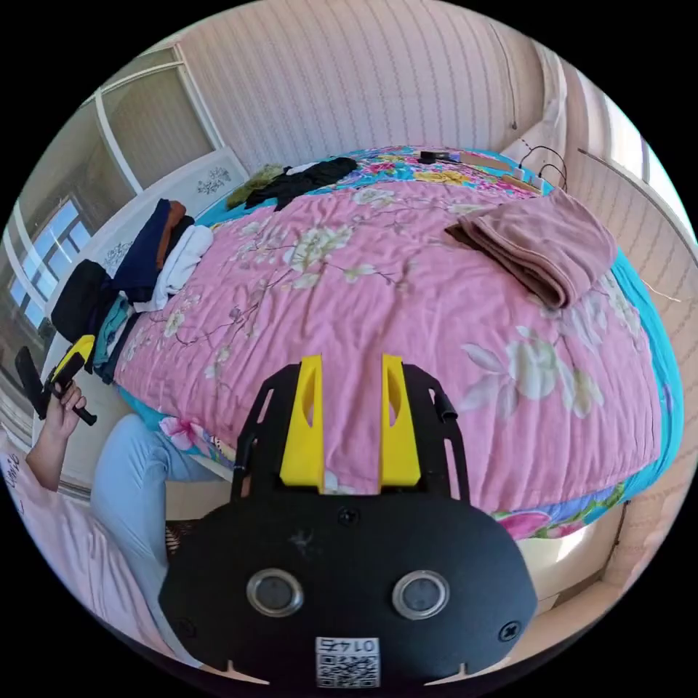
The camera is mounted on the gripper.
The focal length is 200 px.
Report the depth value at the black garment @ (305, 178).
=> 727mm
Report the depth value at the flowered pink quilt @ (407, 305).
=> 256mm
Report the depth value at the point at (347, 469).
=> 190mm
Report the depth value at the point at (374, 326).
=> 251mm
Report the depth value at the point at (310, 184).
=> 694mm
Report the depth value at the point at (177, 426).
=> 259mm
